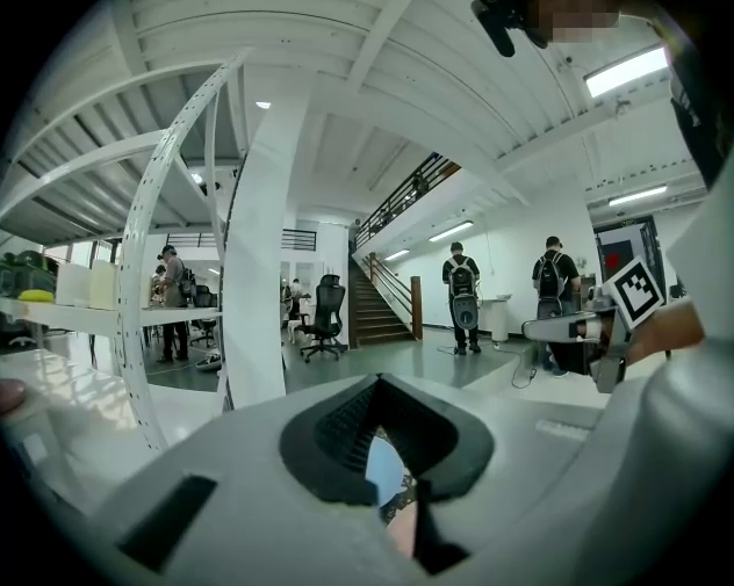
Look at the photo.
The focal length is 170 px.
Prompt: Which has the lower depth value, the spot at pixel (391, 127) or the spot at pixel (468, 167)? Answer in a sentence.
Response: The spot at pixel (391, 127) and the spot at pixel (468, 167) differ in depth, and the closer of them is the spot at pixel (391, 127).

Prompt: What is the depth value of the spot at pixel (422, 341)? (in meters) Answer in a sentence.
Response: The distance between the lens and the spot at pixel (422, 341) is 3.13 metres.

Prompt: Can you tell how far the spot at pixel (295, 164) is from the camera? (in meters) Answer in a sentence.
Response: The estimated depth of the spot at pixel (295, 164) from the camera is 5.16 metres.

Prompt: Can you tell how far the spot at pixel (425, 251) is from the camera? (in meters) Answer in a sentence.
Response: From the lens, the spot at pixel (425, 251) is about 4.82 metres away.

